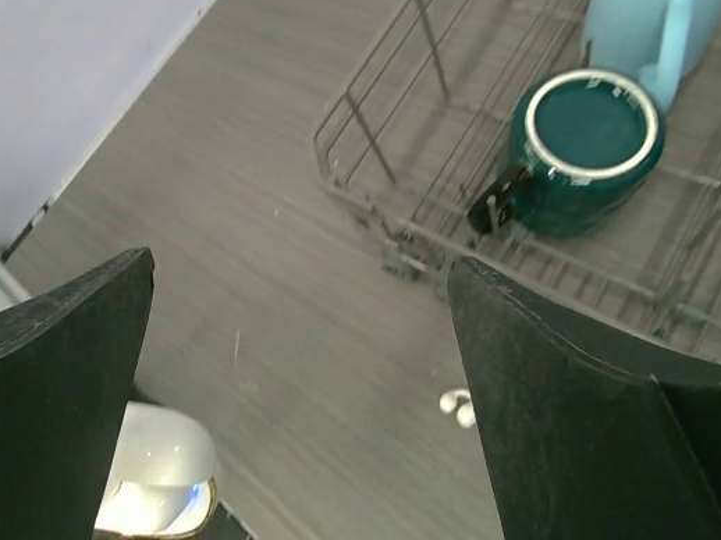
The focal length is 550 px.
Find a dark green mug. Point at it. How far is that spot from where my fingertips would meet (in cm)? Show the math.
Where the fingertips would meet: pixel (298, 271), depth ≈ 14.9 cm
Dark green mug: pixel (586, 142), depth ≈ 30.4 cm
Forward = object depth - fingertip depth = 30.4 - 14.9 = 15.5 cm
Right of the fingertips ≈ 15.9 cm
Down from the fingertips ≈ -5.3 cm
Distance = √(forward² + right² + down²) = √(15.5² + 15.9² + (-5.3)²) = 22.8 cm
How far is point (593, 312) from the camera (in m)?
0.375
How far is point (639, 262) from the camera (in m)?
0.379
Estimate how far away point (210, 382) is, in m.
0.461
